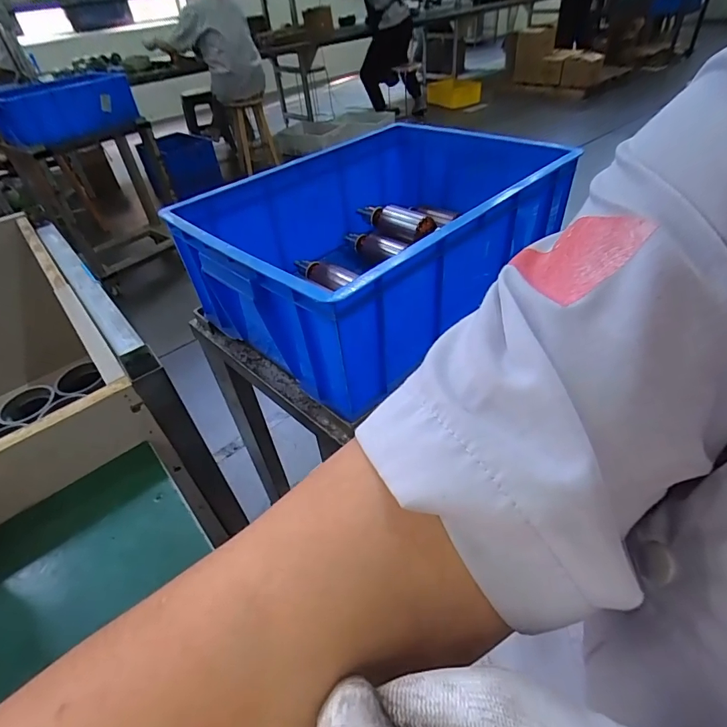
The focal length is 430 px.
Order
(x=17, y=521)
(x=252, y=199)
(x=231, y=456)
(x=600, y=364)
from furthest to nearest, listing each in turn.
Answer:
(x=231, y=456) > (x=252, y=199) > (x=17, y=521) > (x=600, y=364)

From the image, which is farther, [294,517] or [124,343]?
[124,343]

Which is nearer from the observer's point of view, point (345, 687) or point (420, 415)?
point (345, 687)

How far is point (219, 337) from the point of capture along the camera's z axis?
63.4cm

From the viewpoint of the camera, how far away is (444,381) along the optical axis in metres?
0.134

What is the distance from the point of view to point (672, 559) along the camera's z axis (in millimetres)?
147

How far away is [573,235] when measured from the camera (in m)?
0.163

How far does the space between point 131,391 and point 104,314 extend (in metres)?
0.174

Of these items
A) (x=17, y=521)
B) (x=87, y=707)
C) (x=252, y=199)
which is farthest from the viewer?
(x=252, y=199)

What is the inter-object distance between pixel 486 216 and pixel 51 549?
1.729ft

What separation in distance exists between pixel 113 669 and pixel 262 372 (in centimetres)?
48.5

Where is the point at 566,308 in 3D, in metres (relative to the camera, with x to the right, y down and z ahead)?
(0.063, -0.017, 0.134)

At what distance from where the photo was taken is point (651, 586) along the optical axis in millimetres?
154

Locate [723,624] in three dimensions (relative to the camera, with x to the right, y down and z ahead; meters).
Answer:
(0.110, 0.079, 0.131)

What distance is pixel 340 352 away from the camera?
41.1 centimetres

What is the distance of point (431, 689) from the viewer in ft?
0.318

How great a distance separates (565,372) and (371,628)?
0.285 ft

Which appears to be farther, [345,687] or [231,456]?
[231,456]

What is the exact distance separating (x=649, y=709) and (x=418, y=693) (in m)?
0.108

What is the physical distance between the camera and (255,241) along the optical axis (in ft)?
2.259

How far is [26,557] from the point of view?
344 mm

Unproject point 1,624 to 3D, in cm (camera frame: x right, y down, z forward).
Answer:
(-25.8, 18.6, 30.8)

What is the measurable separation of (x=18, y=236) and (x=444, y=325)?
0.742m
